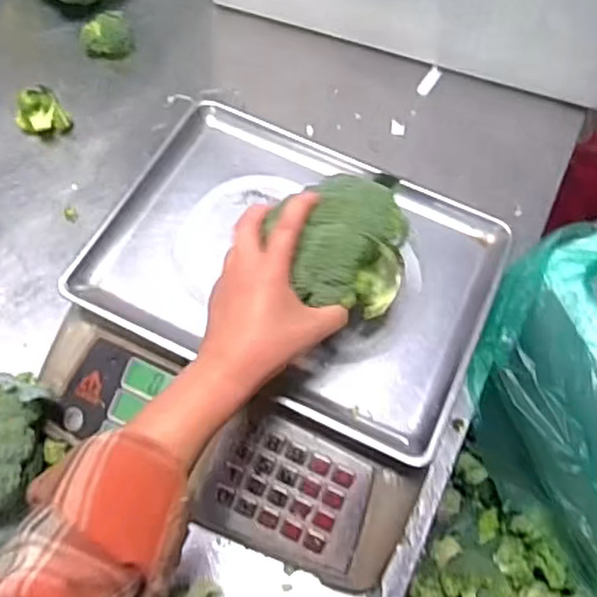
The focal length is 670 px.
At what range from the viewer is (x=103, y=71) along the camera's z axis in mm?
823

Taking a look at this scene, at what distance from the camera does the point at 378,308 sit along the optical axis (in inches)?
20.95

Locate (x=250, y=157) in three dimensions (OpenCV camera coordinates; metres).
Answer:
(-0.046, -0.138, 0.638)

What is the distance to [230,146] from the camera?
2.104 feet

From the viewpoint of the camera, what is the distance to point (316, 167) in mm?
633

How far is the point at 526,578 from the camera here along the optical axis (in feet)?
2.796

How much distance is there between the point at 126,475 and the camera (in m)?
0.395

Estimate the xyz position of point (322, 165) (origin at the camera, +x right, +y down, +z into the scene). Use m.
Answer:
(0.024, -0.129, 0.632)

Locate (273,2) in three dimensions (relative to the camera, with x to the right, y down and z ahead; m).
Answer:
(-0.030, -0.364, 0.794)

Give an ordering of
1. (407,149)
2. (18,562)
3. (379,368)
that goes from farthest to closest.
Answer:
(407,149)
(379,368)
(18,562)

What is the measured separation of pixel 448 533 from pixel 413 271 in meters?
0.442

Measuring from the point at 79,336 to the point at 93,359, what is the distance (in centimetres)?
2.6

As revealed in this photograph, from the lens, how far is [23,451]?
1.837ft

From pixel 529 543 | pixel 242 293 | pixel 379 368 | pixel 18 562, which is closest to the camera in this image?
pixel 18 562

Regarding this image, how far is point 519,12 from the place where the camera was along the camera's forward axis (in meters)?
0.682

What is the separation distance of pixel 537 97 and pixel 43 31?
0.638 meters

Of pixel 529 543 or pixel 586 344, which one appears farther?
pixel 529 543

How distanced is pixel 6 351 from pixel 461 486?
605 millimetres

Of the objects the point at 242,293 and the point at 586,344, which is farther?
the point at 586,344

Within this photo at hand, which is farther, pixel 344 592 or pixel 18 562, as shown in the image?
pixel 344 592

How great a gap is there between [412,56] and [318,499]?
545mm

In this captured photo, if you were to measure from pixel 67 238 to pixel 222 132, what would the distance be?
0.692 feet

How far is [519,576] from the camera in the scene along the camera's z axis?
2.807 feet
